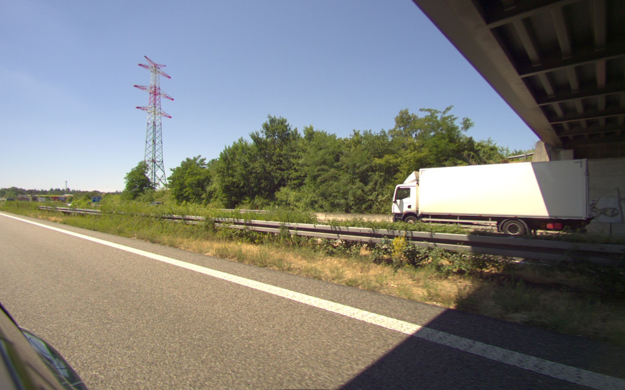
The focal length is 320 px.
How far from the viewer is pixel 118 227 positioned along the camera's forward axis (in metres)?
13.5

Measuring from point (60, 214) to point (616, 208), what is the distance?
35.9 metres

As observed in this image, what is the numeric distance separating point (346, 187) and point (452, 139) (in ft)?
37.5

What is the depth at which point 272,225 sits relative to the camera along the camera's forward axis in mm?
9145

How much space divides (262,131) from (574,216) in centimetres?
3965

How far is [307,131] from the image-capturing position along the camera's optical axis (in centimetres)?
4113

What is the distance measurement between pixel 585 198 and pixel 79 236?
21.0 m

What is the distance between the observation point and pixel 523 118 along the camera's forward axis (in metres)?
17.0

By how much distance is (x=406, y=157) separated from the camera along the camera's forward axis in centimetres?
3081

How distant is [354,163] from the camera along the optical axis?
33.5 m

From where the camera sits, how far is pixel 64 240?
11814 mm

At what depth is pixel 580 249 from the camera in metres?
4.74

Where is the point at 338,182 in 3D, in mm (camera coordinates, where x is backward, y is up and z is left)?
(-35578, 1260, -3376)

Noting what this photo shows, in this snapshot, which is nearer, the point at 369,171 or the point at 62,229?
the point at 62,229

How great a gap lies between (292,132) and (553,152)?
3025cm

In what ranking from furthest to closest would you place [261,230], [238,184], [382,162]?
[238,184]
[382,162]
[261,230]

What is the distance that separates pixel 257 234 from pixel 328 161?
93.8ft

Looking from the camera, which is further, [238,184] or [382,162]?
[238,184]

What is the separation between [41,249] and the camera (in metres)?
9.65

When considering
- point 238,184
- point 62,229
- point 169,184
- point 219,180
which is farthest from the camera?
point 169,184

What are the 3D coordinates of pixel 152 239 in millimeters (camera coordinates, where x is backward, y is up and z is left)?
(-11188, -1531, 5332)

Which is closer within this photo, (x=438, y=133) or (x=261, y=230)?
(x=261, y=230)

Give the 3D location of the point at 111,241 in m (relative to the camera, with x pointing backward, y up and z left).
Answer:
(-11.24, -1.62, 6.77)
